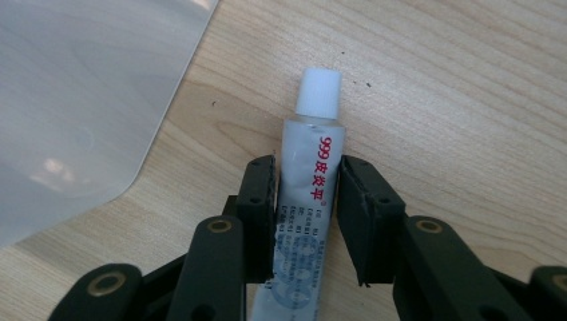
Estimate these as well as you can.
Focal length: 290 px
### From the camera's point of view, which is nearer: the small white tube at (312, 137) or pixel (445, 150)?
Should be the small white tube at (312, 137).

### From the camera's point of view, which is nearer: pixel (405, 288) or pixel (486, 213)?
Should be pixel (405, 288).

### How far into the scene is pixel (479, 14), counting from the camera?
I'd say 107 millimetres.

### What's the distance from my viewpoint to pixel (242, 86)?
That's 116 millimetres.

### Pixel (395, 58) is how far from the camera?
Roughly 111 millimetres.

